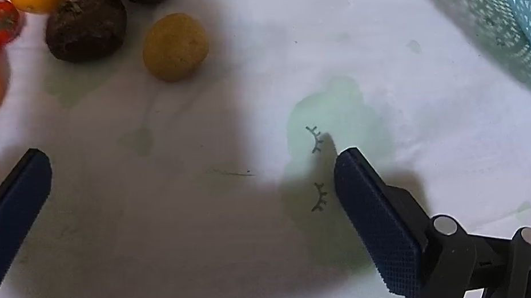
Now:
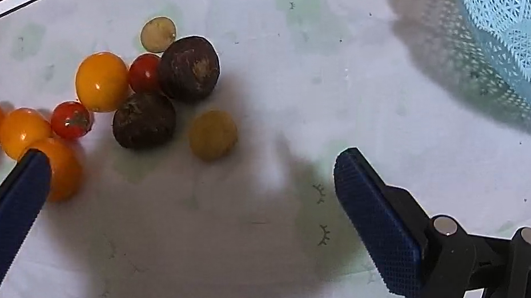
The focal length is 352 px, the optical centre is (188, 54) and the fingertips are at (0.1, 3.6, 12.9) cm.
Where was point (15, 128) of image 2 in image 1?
out of view
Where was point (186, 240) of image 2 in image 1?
[132, 194]
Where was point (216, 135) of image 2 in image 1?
[180, 47]
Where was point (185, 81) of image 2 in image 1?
out of view
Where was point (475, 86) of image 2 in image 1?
[492, 34]
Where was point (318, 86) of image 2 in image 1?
out of view
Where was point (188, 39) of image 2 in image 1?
out of view
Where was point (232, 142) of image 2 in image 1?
[200, 58]
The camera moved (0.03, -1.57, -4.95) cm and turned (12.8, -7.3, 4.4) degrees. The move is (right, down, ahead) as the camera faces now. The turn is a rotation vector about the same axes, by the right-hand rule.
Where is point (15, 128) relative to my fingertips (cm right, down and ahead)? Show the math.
In image 1: out of view, so can't triangulate
Depth by eye ≈ 20.3 cm
Right of the camera ≈ -11.1 cm
Down from the camera ≈ 4.7 cm
From the fingertips = (right, down, depth) − fingertips = (-11.1, 4.7, 20.3) − (0.1, 3.6, 12.9) = (-11.2, 1.1, 7.4) cm
Would closing now pinch that exact spot? no
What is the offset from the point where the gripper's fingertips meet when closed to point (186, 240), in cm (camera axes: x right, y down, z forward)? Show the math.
In image 1: (132, 194)
Lens distortion: too large to triangulate
Depth by eye ≈ 15.5 cm
Right of the camera ≈ -0.1 cm
Down from the camera ≈ 9.1 cm
From the fingertips = (right, down, depth) − fingertips = (-0.1, 9.1, 15.5) − (0.1, 3.6, 12.9) = (-0.2, 5.5, 2.6) cm
Would closing now pinch that exact spot? no
